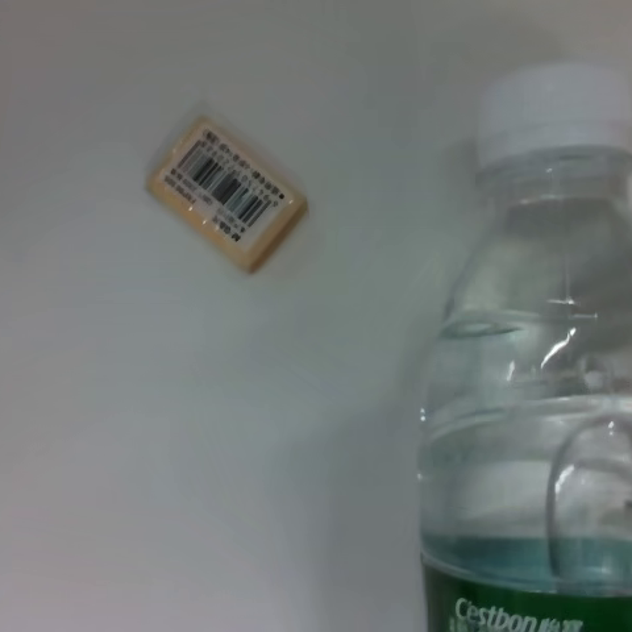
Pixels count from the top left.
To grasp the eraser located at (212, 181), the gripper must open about 2.2 cm.
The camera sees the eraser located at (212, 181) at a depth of 18.4 cm.
